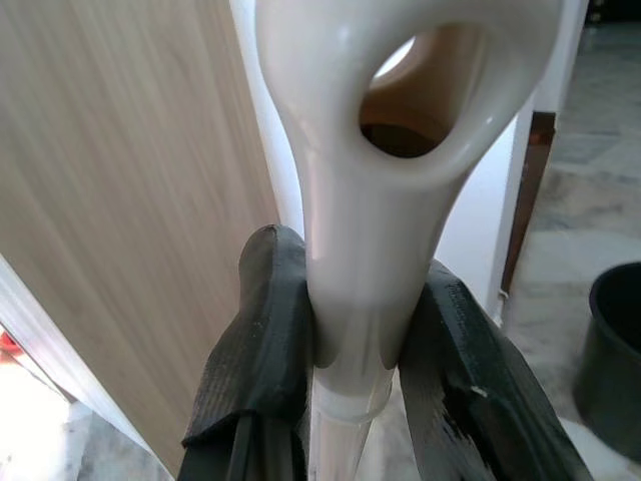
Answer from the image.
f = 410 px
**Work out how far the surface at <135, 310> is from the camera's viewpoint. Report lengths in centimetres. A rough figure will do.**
64 cm.

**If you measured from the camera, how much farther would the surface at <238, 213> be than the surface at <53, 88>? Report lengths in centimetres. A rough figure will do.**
33 cm.

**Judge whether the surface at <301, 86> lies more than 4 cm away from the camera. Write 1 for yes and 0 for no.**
1

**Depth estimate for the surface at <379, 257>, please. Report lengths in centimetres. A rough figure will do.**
6 cm.

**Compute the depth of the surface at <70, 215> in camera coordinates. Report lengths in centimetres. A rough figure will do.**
54 cm.

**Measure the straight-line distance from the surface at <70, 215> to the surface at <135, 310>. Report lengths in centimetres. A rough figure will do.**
18 cm.

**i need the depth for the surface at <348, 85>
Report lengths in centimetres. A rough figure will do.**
7 cm.

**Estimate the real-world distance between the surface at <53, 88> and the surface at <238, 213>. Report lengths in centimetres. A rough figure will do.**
39 cm.

